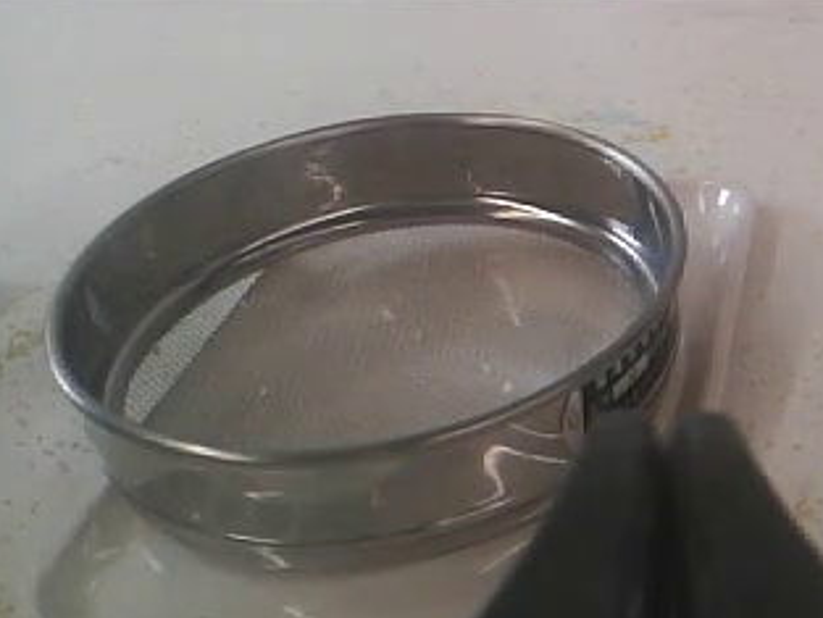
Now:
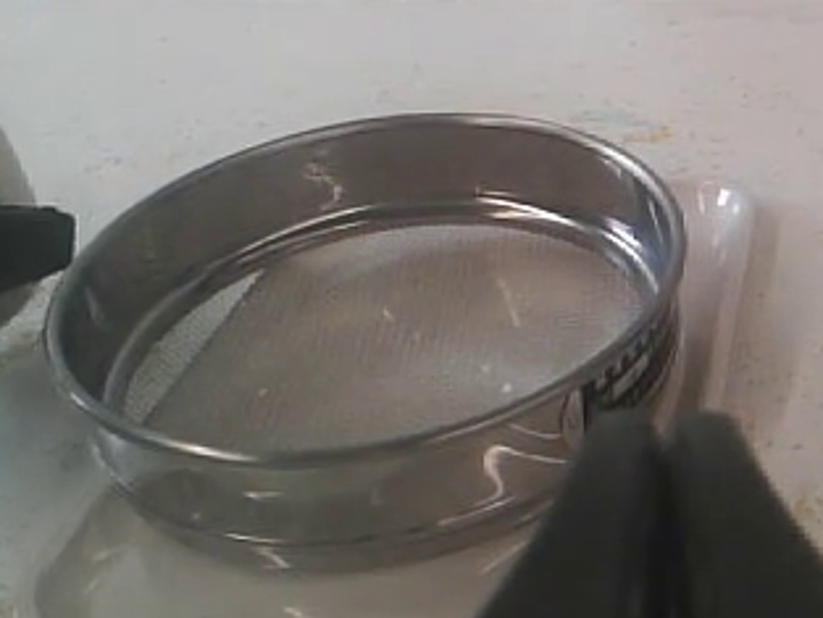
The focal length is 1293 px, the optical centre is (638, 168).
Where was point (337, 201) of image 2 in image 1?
[338, 200]
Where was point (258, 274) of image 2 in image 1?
[259, 274]
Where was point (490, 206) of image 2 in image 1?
[491, 206]
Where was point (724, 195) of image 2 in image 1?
[724, 196]
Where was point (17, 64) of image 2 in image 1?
[19, 63]
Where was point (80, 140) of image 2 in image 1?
[82, 139]
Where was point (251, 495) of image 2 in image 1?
[250, 495]
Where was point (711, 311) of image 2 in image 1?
[711, 312]
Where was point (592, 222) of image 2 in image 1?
[593, 222]
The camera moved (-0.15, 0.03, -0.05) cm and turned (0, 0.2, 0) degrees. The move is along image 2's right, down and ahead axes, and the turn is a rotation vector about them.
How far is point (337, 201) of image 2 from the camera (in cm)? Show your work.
Same point in image 1: (338, 200)
Lens distortion: small
With the camera's turn undone = (338, 200) rotated by (0, -0.2, 0) degrees = (333, 200)
Parallax in x = 333 − 337 = -4 px, too small to triangulate
Estimated depth ≈ 52.7 cm
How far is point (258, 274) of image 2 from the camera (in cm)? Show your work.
Same point in image 1: (259, 274)
Lens distortion: small
With the camera's turn undone = (259, 274) rotated by (0, -0.2, 0) degrees = (254, 274)
Parallax in x = 254 − 258 = -4 px, too small to triangulate
Estimated depth ≈ 52.0 cm
